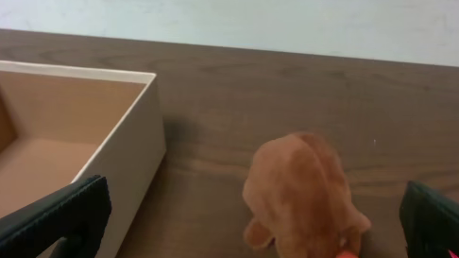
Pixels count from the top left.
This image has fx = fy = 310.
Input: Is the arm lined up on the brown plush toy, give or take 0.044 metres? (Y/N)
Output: N
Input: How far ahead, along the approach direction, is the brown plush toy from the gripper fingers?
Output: 0.086 metres
